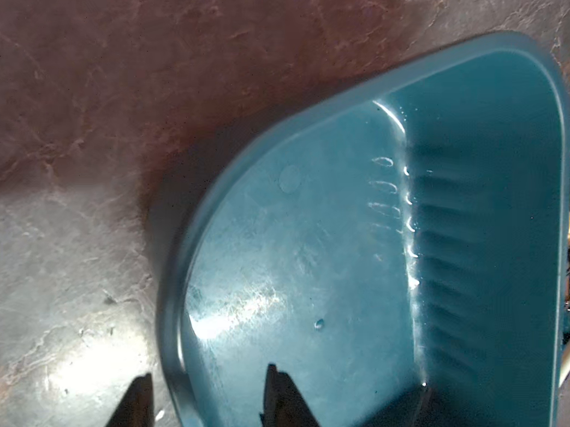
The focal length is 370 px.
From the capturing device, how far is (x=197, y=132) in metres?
0.142

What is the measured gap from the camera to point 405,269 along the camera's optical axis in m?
0.233

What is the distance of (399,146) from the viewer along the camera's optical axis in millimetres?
204

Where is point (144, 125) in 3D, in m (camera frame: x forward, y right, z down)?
(0.129, -0.053, -0.031)

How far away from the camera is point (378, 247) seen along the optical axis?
0.707 ft

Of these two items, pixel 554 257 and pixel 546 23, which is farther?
pixel 546 23

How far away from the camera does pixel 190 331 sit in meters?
0.162

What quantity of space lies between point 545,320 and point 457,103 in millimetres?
104

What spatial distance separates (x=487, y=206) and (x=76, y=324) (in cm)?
18.9

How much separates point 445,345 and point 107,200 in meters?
0.211

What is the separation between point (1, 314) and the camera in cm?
11.7

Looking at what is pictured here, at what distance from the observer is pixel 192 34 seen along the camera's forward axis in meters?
0.131

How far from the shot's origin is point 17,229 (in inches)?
4.46

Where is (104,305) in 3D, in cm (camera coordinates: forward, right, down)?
(13.8, -7.2, 3.5)

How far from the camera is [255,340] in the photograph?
0.606 feet

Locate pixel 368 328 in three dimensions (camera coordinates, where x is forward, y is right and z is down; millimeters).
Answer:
(228, 44, 60)

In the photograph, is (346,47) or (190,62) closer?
(190,62)

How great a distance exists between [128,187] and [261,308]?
0.282ft

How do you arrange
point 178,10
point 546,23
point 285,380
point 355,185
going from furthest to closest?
point 546,23
point 355,185
point 178,10
point 285,380

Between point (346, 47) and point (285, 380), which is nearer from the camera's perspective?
point (285, 380)

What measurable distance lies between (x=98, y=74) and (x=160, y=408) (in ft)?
0.452

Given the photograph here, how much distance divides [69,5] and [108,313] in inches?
4.24

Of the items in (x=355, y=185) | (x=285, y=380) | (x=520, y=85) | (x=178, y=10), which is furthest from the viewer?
(x=355, y=185)
